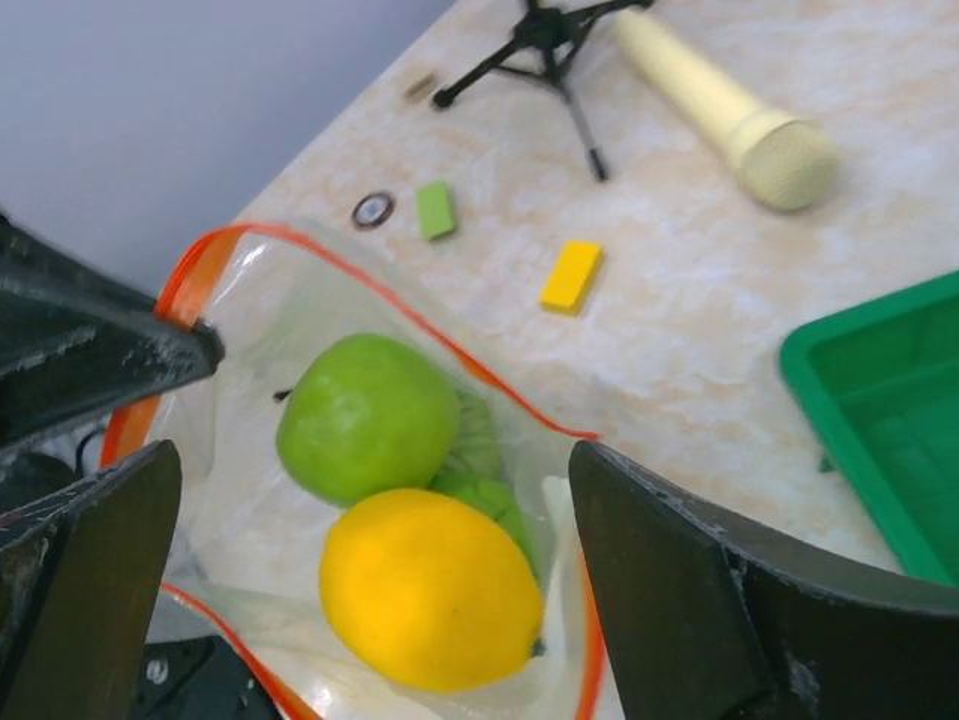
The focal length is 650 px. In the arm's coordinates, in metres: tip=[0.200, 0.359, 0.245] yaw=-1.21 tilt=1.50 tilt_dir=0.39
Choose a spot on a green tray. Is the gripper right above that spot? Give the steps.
Green tray: pixel (902, 368)
Going straight down, the gripper lands at: (502, 578)
Gap right in the picture ~ 0.175 m
Gap up in the picture ~ 0.104 m
Picture right, in the arm's axes = (cos(yaw), sin(yaw)) = (cos(-1.21), sin(-1.21)) = (0.353, -0.936)
Picture up, in the arm's axes = (-sin(yaw), cos(yaw)) = (0.936, 0.353)
Move = gap right * picture right + gap up * picture up = 0.175 * (0.353, -0.936) + 0.104 * (0.936, 0.353) = (0.159, -0.127) m
Goal = tip + move = (0.200, 0.359) + (0.159, -0.127) = (0.359, 0.232) m
Distance to move = sqrt(0.159**2 + (-0.127)**2) = 0.203 m
Lined up (within 0.02 m)? 0.203 >= 0.02, so no
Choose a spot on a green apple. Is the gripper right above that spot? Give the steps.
Green apple: pixel (367, 426)
Going straight down, the gripper lands at: (502, 578)
Gap right in the picture ~ -0.044 m
Gap up in the picture ~ 0.060 m
Picture right, in the arm's axes = (cos(yaw), sin(yaw)) = (cos(-1.21), sin(-1.21)) = (0.353, -0.936)
Picture up, in the arm's axes = (-sin(yaw), cos(yaw)) = (0.936, 0.353)
Move = gap right * picture right + gap up * picture up = -0.044 * (0.353, -0.936) + 0.060 * (0.936, 0.353) = (0.041, 0.062) m
Goal = tip + move = (0.200, 0.359) + (0.041, 0.062) = (0.241, 0.421) m
Distance to move = sqrt(0.041**2 + 0.062**2) = 0.074 m
Lined up (within 0.02 m)? 0.074 >= 0.02, so no
